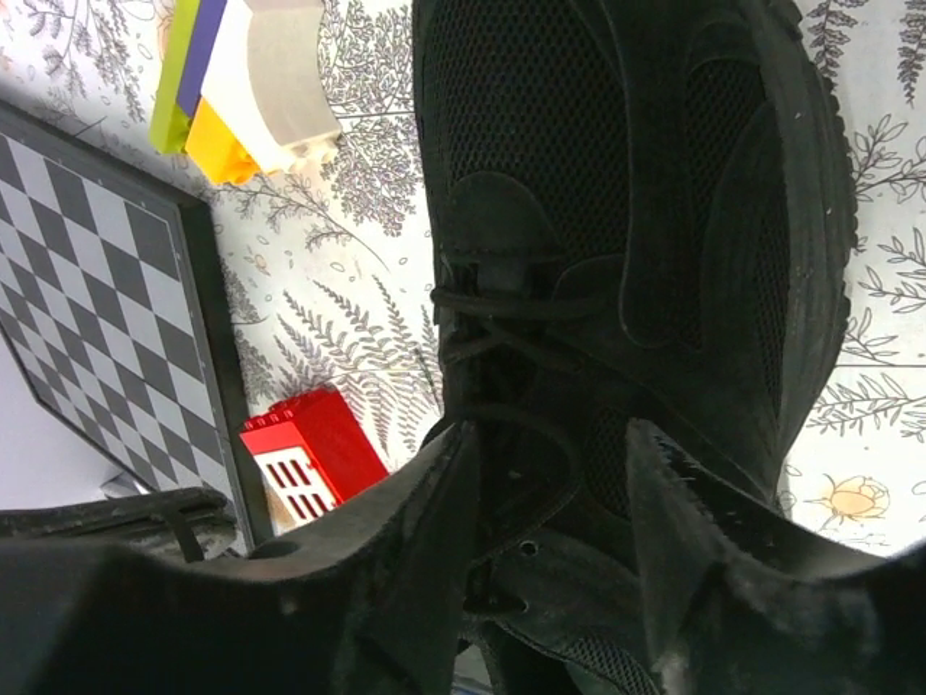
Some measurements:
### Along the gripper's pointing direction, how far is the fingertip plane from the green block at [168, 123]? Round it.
approximately 15 centimeters

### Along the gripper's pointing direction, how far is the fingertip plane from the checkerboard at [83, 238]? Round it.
approximately 20 centimeters

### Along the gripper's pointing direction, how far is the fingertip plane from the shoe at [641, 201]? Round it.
approximately 2 centimeters

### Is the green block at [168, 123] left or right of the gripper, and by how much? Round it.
left 16 centimeters

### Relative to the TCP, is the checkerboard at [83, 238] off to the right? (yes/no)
no

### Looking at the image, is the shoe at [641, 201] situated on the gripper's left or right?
right

